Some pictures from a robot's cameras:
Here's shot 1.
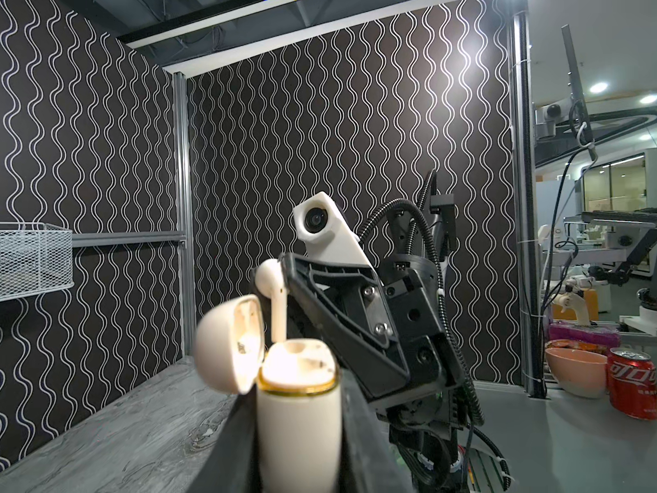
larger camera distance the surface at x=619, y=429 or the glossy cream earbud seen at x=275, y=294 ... the surface at x=619, y=429
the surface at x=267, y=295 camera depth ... 11.3 centimeters
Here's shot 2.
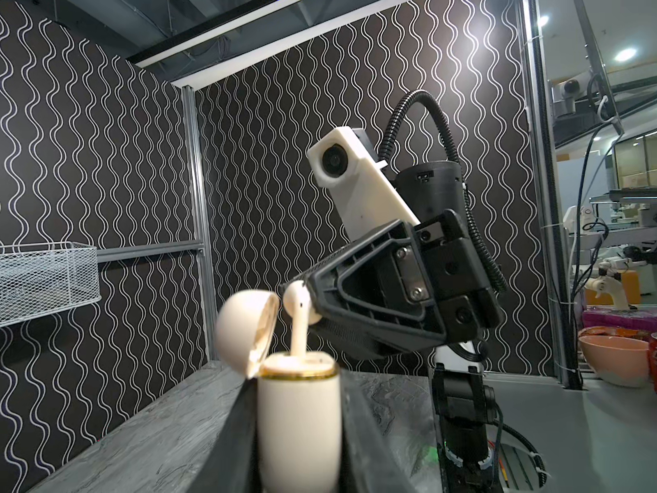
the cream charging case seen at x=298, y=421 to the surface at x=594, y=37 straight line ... 79.0 centimeters
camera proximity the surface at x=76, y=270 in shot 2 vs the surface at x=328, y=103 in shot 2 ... the surface at x=76, y=270 in shot 2
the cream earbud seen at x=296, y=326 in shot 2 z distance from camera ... 10.2 centimeters
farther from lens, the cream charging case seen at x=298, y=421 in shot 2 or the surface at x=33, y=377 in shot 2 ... the surface at x=33, y=377 in shot 2
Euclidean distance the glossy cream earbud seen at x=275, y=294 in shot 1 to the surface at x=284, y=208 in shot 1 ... 78.3 centimeters
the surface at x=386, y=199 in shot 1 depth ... 79.2 centimeters
